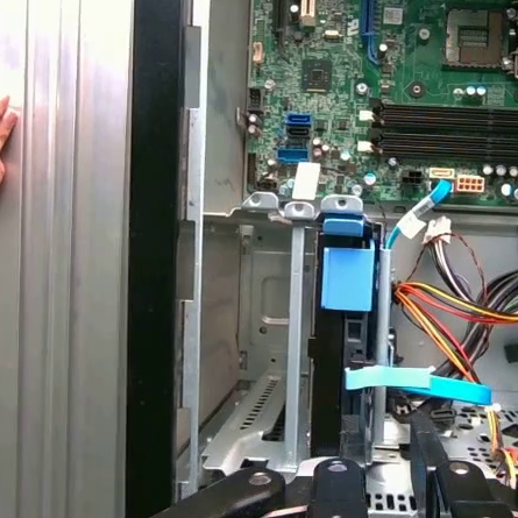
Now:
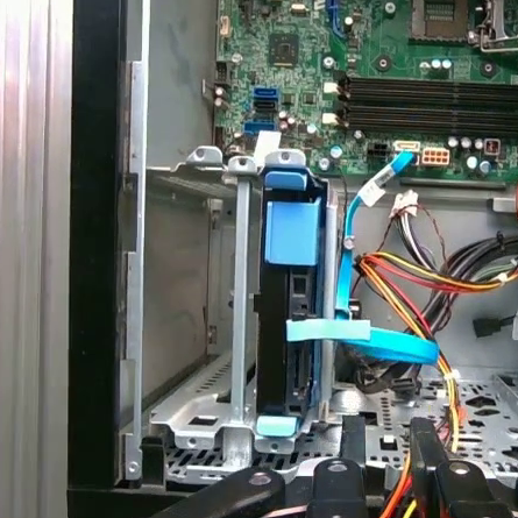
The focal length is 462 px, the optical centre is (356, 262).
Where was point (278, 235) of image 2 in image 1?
[335, 281]
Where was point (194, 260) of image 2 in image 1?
[228, 288]
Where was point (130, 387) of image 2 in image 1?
[185, 434]
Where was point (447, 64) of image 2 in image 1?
[481, 90]
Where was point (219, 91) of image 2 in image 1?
[252, 118]
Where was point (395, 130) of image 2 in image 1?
[429, 157]
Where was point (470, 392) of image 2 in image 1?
[504, 420]
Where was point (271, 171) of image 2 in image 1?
[328, 217]
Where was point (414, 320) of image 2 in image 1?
[454, 352]
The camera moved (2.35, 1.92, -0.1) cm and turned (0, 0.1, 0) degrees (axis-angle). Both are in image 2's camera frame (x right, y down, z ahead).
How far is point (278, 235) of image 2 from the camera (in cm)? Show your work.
In image 1: (335, 281)
Lens distortion: small
Corrected for the turn = (335, 281) rotated by (0, -0.1, 0) degrees = (334, 281)
Shift in x = 334 - 278 = 56 px
Pixels from centre = 334 - 356 = -22 px
Depth = (focal length * move right - pixels from centre * move ahead) / shift = (462 * 2.35 - (-22) * (-0.1)) / 56 = (1085.7 - 2.2) / 56 = 1083.5 / 56 = 19.3 cm
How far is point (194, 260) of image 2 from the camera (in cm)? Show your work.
In image 1: (228, 288)
Lens distortion: small
Corrected for the turn = (228, 288) rotated by (0, -0.1, 0) degrees = (227, 288)
Shift in x = 227 - 194 = 33 px
Pixels from centre = 227 - 356 = -129 px
Depth = (focal length * move right - pixels from centre * move ahead) / shift = (462 * 2.35 - (-129) * (-0.1)) / 33 = (1085.7 - 12.9) / 33 = 1072.8 / 33 = 32.5 cm
